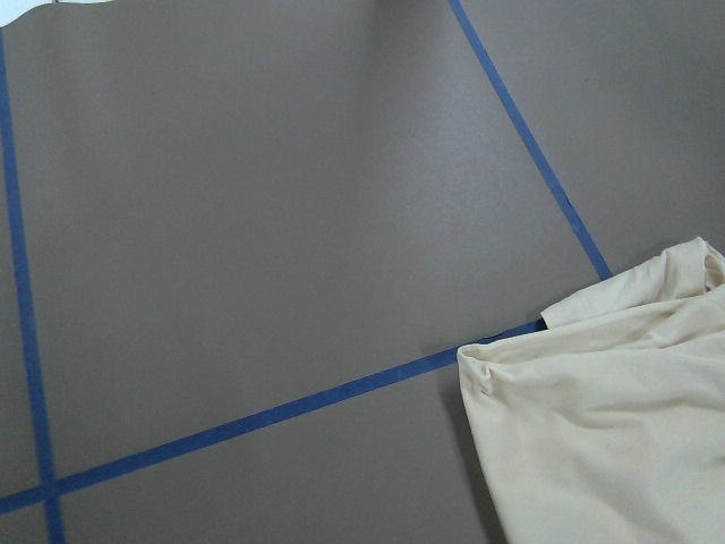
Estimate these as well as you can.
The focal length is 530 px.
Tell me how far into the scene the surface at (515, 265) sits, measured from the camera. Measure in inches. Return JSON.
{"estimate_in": 15.4}
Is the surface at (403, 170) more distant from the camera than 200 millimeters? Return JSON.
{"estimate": true}
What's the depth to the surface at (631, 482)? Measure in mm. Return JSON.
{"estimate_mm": 328}
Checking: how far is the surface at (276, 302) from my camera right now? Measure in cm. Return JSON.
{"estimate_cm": 38.2}
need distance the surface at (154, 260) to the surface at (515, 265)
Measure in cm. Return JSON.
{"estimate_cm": 26.9}
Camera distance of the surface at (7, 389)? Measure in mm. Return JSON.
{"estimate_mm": 361}
